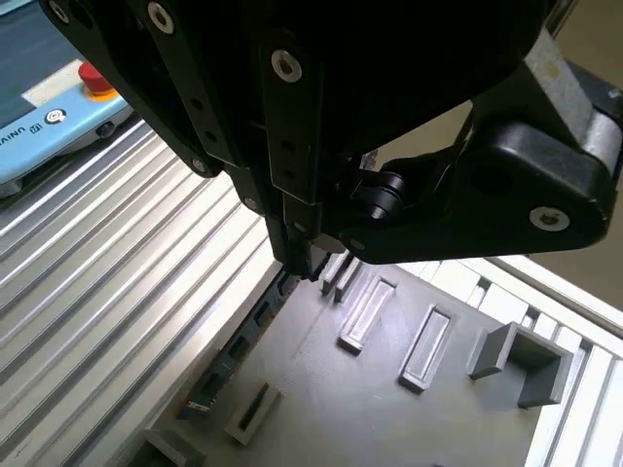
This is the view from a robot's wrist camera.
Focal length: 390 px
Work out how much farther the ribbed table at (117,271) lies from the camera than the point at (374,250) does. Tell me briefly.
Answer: 18.8 centimeters behind.
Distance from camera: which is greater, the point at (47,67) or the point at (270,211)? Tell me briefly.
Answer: the point at (47,67)
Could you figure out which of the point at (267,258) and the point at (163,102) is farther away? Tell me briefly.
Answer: The point at (267,258) is farther.
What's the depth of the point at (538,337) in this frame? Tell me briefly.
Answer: 23.3 centimeters or so.
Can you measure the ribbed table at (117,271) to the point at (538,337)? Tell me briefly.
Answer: They're about 29.9 centimeters apart.
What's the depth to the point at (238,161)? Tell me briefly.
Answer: Roughly 9.7 centimeters from the viewpoint.
